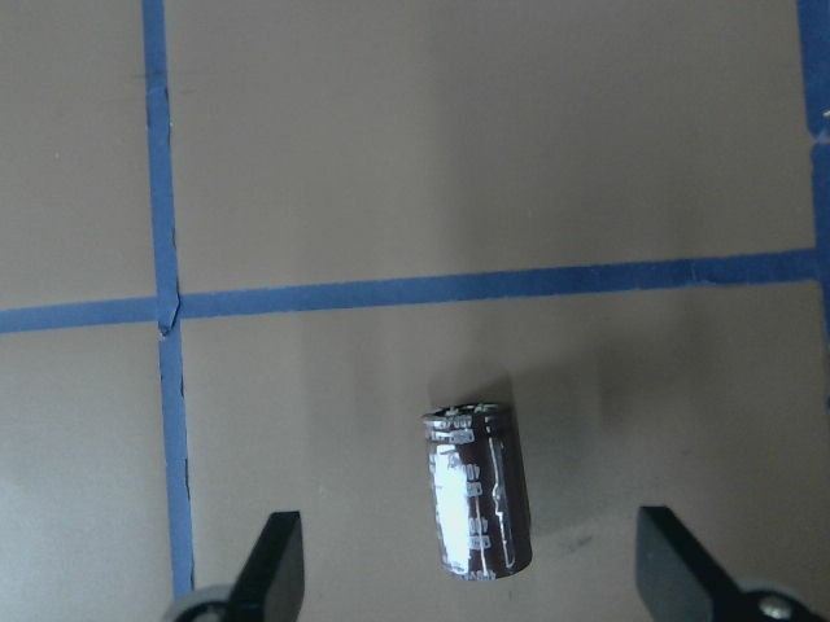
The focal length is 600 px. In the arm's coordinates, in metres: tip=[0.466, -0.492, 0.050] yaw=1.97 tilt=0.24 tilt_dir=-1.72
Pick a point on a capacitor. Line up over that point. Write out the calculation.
Capacitor: at (476, 469)
Where the gripper would land: (474, 503)
Offset right in the picture ≈ 0.001 m
Offset up in the picture ≈ 0.009 m
Picture right, in the arm's axes = (cos(yaw), sin(yaw)) = (cos(1.97), sin(1.97)) = (-0.389, 0.921)
Picture up, in the arm's axes = (-sin(yaw), cos(yaw)) = (-0.921, -0.389)
Move = offset right * picture right + offset up * picture up = 0.001 * (-0.389, 0.921) + 0.009 * (-0.921, -0.389) = (-0.009, -0.003) m
New position = tip + move = (0.466, -0.492) + (-0.009, -0.003) = (0.457, -0.495) m
Length of the move = sqrt((-0.009)^2 + (-0.003)^2) = 0.009 m
Lined up before moving (within 0.02 m)? 0.009 < 0.02, so yes
